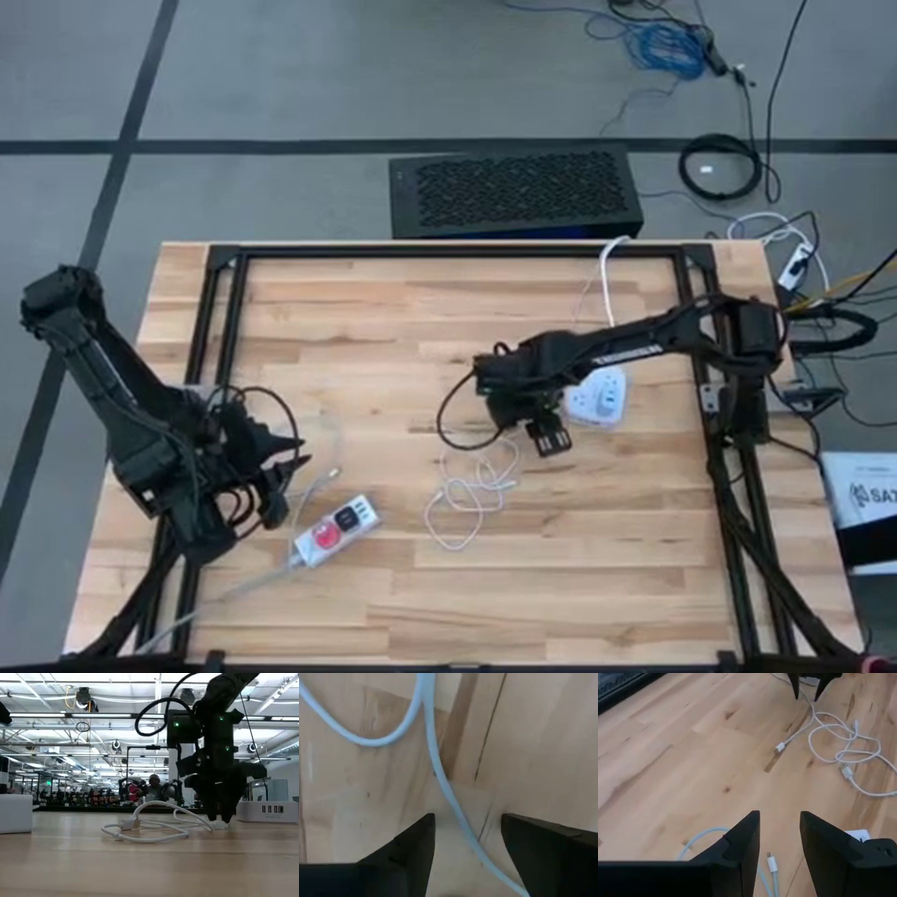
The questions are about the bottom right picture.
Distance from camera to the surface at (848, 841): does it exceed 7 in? no
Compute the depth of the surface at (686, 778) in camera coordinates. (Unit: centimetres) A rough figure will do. 32 cm
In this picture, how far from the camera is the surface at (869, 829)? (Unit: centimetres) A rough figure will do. 26 cm
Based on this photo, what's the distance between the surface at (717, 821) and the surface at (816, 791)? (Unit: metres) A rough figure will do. 0.15 m
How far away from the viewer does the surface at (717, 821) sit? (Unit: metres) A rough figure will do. 0.28 m
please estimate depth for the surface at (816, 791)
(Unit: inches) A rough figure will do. 12 in
